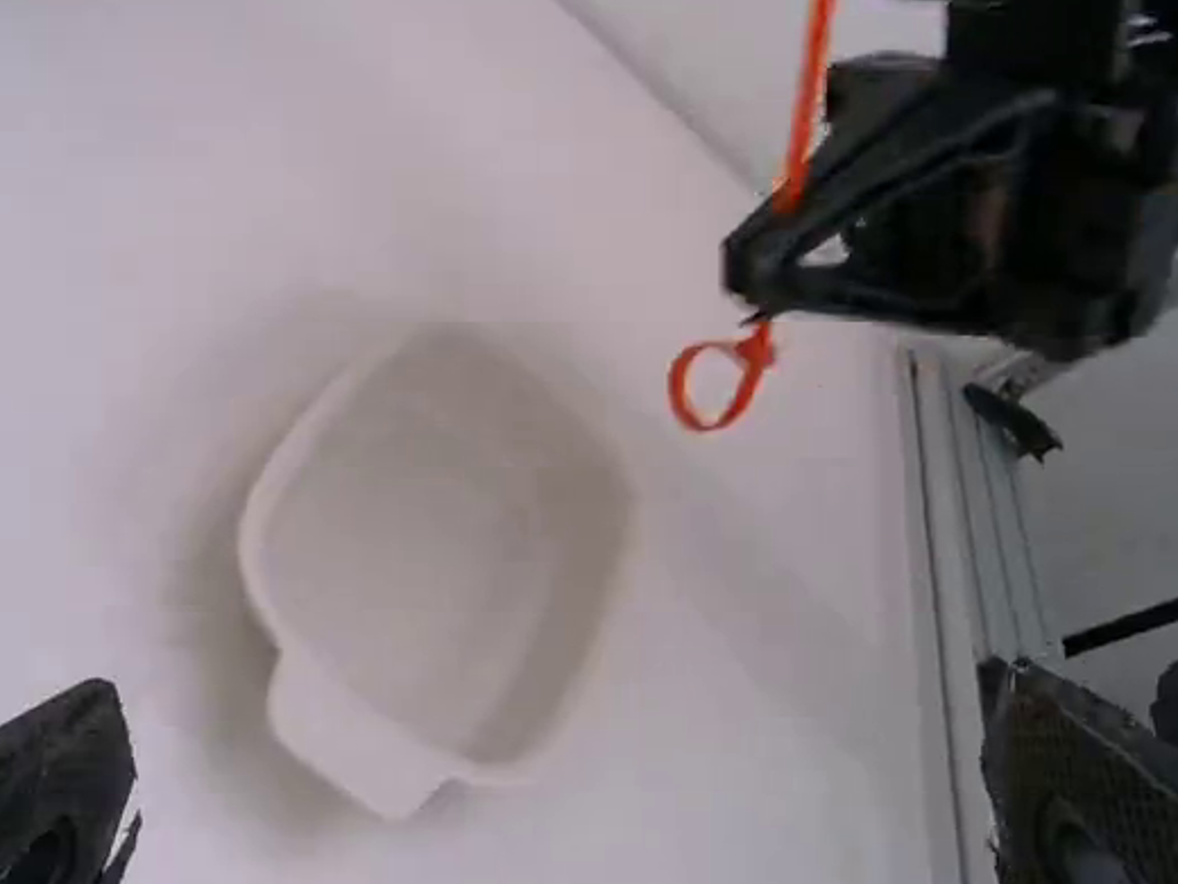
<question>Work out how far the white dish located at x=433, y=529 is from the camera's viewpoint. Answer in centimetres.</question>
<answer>about 37.5 cm</answer>
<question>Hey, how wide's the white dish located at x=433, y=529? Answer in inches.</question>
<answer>about 5.6 in</answer>
